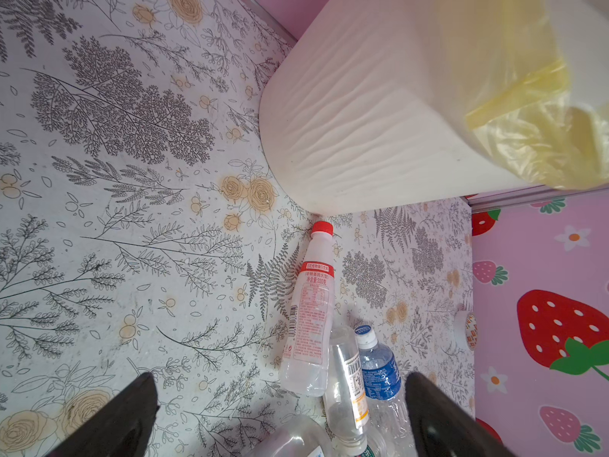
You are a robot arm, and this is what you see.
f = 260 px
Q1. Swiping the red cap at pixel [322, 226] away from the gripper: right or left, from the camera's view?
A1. right

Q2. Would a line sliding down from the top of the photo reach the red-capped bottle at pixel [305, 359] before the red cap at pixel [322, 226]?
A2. no

